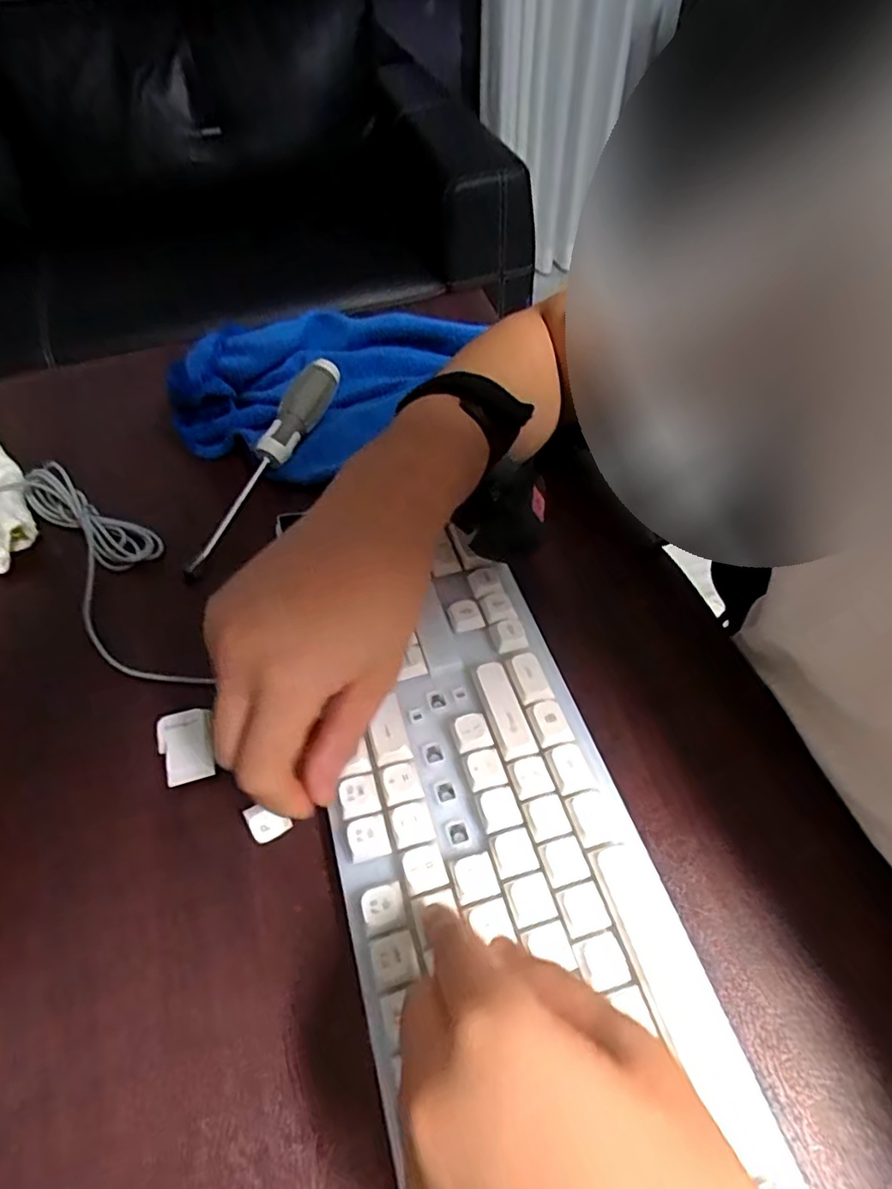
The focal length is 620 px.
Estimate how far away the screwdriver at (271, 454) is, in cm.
40.6
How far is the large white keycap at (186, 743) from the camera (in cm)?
30.5
